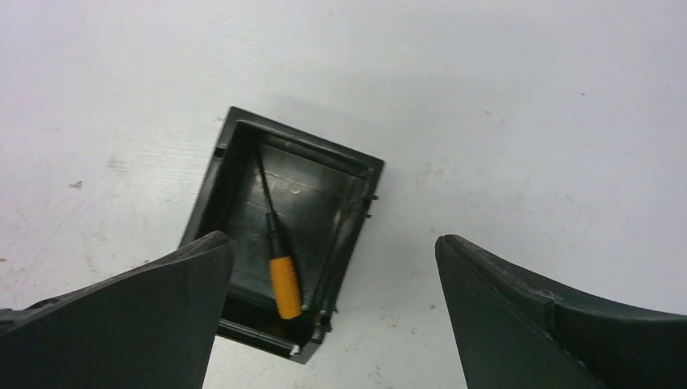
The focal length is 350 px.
How much further along its pointing direction must the tool tip go to reach the level of the thin dark shaft at (258, 154), in cm? No need to be exact. Reply in plain English. Looking down the gripper's axis, the fingertips are behind the thin dark shaft at (258, 154) by 15 centimeters.
What is the fingertip distance to the screwdriver at (282, 271), in cm? No need to be exact. Reply in plain English. The gap from the gripper tips to the screwdriver at (282, 271) is around 17 centimeters.
How far should the hand move laterally to line up with the thin dark shaft at (258, 154), in cm? No need to be exact. Reply in plain English. With respect to the gripper tips, the lateral displacement of the thin dark shaft at (258, 154) is 7 centimeters left.
